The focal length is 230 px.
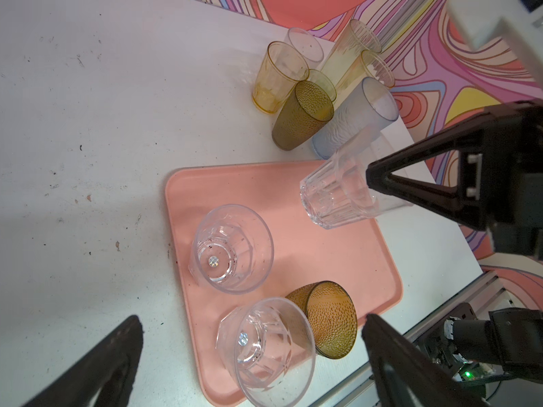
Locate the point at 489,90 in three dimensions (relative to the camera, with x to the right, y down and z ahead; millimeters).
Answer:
(537, -263, 612)

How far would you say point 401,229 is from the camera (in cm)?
51.7

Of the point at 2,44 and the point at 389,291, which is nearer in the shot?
the point at 2,44

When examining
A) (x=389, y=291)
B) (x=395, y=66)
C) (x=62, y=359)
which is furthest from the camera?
(x=395, y=66)

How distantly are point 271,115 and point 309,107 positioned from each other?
0.098m

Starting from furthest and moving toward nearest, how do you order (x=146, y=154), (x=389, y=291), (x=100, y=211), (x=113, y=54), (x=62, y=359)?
1. (x=389, y=291)
2. (x=113, y=54)
3. (x=146, y=154)
4. (x=100, y=211)
5. (x=62, y=359)

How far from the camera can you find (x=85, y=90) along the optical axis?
0.288 m

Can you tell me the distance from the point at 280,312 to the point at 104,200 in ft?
0.770

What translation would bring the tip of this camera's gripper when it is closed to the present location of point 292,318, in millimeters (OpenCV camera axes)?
(29, 61, 141)

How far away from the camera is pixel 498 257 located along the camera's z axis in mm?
639

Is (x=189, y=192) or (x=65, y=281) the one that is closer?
(x=65, y=281)

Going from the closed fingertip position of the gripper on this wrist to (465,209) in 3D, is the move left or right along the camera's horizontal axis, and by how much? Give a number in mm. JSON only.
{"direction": "right", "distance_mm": 139}

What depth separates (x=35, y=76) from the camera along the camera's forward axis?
263 mm

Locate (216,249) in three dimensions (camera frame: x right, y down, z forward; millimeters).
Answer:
(-73, 57, 295)

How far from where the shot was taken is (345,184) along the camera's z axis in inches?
8.91

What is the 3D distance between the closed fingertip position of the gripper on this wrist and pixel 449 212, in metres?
0.160

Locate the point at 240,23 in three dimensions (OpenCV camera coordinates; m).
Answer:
(-0.074, -0.388, 0.515)

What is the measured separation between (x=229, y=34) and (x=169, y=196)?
0.389 meters

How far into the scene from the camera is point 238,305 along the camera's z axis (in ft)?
0.948

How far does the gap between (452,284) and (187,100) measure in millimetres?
646

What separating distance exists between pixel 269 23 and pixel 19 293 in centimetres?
67.6

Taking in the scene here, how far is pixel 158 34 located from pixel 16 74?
0.720 feet

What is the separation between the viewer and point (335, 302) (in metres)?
0.271

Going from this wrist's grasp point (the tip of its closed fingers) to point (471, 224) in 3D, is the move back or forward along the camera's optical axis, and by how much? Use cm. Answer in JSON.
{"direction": "forward", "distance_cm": 7.0}

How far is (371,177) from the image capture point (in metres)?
0.205

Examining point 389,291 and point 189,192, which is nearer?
point 189,192

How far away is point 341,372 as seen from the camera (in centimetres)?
32.8
